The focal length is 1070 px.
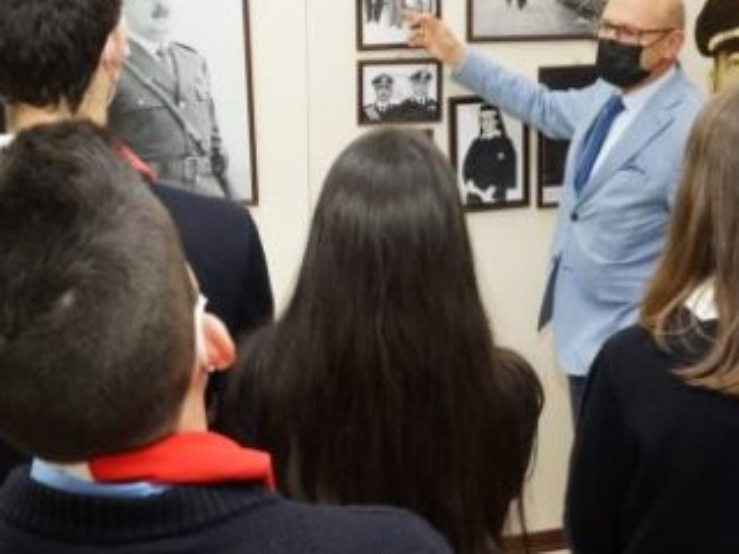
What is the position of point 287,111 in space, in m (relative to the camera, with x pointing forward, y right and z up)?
(3.24, -0.25, 0.50)

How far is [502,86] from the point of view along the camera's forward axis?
3.24 m

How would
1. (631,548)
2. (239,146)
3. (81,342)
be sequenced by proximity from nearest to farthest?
1. (81,342)
2. (631,548)
3. (239,146)

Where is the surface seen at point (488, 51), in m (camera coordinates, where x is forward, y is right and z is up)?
(3.32, 0.37, 0.70)

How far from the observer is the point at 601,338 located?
125 inches

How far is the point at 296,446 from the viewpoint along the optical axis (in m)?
1.48

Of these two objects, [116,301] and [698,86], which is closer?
[116,301]

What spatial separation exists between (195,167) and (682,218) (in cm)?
184

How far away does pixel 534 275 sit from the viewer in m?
3.58

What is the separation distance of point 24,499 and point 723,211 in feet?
3.77

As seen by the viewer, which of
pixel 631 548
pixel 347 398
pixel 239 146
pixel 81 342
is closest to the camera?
pixel 81 342

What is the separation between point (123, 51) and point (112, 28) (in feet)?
0.33

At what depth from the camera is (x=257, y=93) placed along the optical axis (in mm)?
3210

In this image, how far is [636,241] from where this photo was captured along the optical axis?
307 cm

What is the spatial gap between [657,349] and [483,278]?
183 centimetres

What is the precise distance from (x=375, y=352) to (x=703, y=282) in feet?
1.88

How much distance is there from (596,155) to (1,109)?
173 centimetres

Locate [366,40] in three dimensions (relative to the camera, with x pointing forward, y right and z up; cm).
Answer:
(323, -1, 72)

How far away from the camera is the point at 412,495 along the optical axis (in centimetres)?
150

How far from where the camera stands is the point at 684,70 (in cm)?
344

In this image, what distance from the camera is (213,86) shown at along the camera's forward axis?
3169mm

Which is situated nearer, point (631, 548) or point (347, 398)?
point (347, 398)

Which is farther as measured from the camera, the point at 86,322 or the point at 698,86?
the point at 698,86
